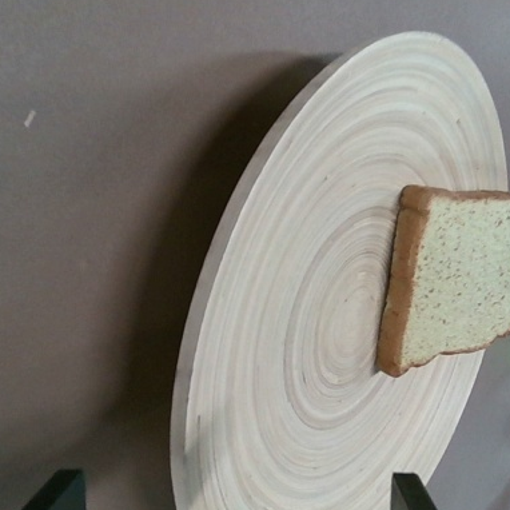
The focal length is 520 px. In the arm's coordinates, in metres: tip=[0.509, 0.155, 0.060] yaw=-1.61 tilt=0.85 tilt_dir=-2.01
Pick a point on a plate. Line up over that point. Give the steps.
Plate: pixel (294, 403)
Going straight down, the gripper lands at: (192, 449)
Gap right in the image ≈ 0.083 m
Gap up in the image ≈ -0.036 m, ignoring height (the point only appears above the landing spot because of the viewpoint)
Image right, in the arm's axes = (cos(yaw), sin(yaw)) = (cos(-1.61), sin(-1.61)) = (-0.039, -0.999)
Image up, in the arm's axes = (-sin(yaw), cos(yaw)) = (0.999, -0.039)
Move = gap right * image right + gap up * image up = 0.083 * (-0.039, -0.999) + (-0.036) * (0.999, -0.039) = (-0.039, -0.082) m
New position = tip + move = (0.509, 0.155) + (-0.039, -0.082) = (0.470, 0.073) m
Distance to move = sqrt((-0.039)^2 + (-0.082)^2) = 0.091 m
Already lined up (within 0.02 m)? 0.091 >= 0.02, so no
